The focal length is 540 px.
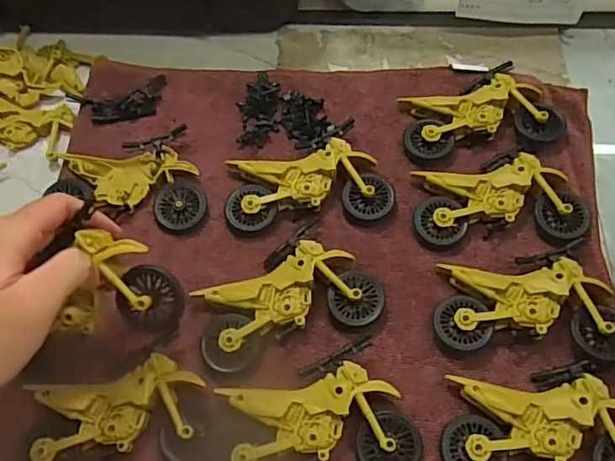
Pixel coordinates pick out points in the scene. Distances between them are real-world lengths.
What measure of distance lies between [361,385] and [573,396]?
12.2 centimetres

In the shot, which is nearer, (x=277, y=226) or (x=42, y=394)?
(x=42, y=394)

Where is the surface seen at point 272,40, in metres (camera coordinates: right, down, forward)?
(-0.031, -0.164, 0.470)

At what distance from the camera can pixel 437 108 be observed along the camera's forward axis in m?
0.410

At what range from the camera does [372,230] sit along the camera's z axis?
38.3 centimetres

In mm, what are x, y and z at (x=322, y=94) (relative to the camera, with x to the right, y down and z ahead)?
(12, -108, 433)

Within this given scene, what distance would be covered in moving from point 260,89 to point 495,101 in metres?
0.181

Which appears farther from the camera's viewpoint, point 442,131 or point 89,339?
point 442,131

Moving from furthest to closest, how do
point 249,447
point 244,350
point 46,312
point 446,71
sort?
point 446,71
point 244,350
point 249,447
point 46,312

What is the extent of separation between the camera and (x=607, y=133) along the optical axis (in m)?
0.419

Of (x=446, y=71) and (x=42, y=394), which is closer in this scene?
(x=42, y=394)

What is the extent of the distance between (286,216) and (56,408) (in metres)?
0.186

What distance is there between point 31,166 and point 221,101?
0.155m

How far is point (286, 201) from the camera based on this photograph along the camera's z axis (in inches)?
15.06

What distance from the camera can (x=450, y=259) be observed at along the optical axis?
0.373 meters

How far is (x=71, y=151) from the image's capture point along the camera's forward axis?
41.4cm

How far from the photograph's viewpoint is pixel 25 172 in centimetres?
41.6

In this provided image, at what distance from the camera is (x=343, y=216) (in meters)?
0.385

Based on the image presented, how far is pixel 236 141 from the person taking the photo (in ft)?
1.345

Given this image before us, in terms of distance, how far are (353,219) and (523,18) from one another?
0.229 metres

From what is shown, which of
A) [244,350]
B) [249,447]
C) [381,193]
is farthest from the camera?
[381,193]

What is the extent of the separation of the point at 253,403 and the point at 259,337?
1.68 inches

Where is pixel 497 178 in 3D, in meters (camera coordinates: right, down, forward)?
(0.133, -0.036, 0.379)
